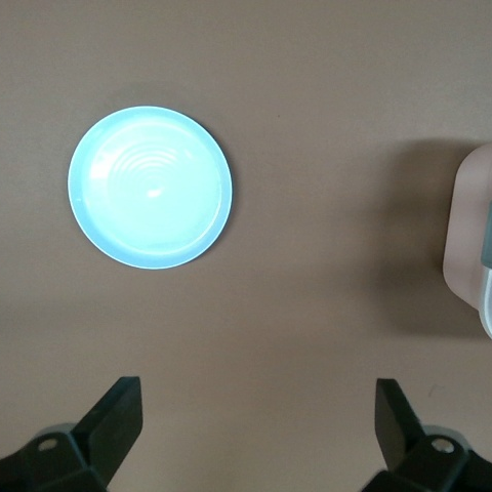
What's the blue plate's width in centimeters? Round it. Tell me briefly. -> Looks like 18 centimeters.
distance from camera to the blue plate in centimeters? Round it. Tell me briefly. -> Its depth is about 47 centimeters.
